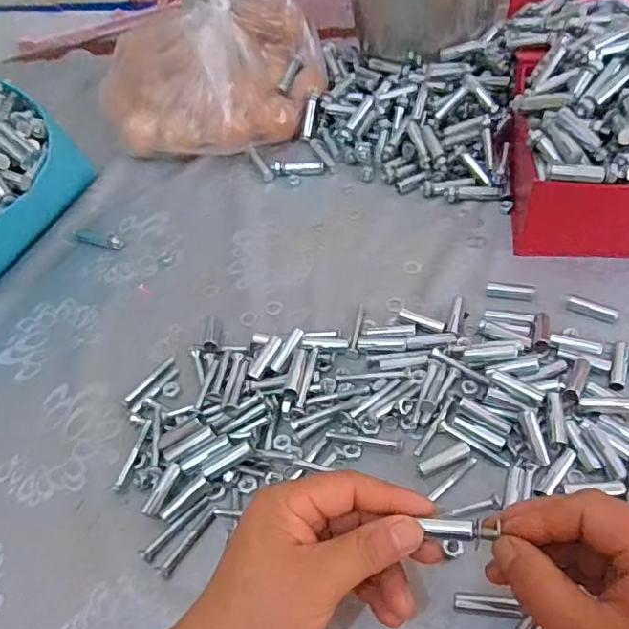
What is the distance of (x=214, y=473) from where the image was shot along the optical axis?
0.366 meters

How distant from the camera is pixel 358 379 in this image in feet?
1.358

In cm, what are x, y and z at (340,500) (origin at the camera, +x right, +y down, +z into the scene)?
(1.4, 9.8, 27.1)

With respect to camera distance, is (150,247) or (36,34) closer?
(150,247)

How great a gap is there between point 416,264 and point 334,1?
48.8 cm

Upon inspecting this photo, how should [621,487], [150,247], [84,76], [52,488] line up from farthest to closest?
[84,76]
[150,247]
[52,488]
[621,487]

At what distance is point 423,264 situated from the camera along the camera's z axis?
492 mm

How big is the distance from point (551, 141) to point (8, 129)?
46.6cm

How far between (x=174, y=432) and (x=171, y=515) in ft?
0.196

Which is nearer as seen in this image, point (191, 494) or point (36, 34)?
point (191, 494)

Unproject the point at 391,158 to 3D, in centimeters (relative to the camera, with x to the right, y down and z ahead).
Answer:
(8.0, -15.5, 58.0)

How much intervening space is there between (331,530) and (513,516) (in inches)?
3.83

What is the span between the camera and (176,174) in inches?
24.56

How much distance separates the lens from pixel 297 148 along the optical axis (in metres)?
0.627

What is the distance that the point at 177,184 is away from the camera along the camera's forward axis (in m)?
0.612

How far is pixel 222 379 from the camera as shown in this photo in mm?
422

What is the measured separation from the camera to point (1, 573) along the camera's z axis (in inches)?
14.08

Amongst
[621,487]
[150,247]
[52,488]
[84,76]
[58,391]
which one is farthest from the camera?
[84,76]

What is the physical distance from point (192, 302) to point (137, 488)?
6.93 inches

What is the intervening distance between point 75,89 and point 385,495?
2.425 ft

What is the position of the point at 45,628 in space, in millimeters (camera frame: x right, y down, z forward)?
(-170, 199, 327)

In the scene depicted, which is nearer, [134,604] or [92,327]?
[134,604]

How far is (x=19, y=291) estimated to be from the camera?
53.4 cm
